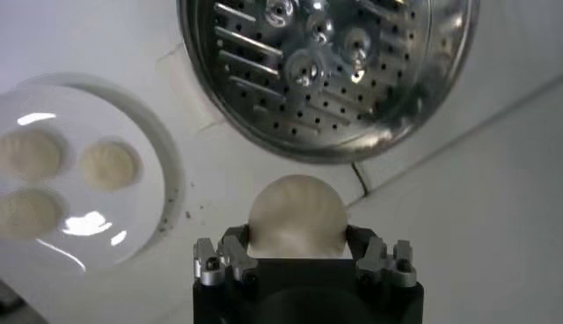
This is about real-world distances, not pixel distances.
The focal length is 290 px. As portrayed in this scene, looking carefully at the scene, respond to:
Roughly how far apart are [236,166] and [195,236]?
0.161m

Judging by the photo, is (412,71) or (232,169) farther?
(232,169)

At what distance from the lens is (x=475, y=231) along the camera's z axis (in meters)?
0.625

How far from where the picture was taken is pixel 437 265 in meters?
0.640

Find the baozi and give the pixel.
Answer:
(296,217)

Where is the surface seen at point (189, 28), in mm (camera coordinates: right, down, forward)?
(-89, -125, 267)

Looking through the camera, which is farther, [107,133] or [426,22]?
[107,133]

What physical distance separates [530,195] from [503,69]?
286 millimetres

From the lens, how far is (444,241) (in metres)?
0.624

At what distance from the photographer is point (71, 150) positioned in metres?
0.482

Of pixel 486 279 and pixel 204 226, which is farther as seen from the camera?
pixel 486 279

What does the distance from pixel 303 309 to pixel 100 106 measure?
480mm

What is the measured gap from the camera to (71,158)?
0.485 m

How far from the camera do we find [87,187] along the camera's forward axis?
502 millimetres

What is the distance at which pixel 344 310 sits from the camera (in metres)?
0.126

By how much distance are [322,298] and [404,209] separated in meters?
0.509

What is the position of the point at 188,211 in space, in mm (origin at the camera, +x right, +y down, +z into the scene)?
(-180, 90, 538)

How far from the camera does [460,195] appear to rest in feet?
1.956
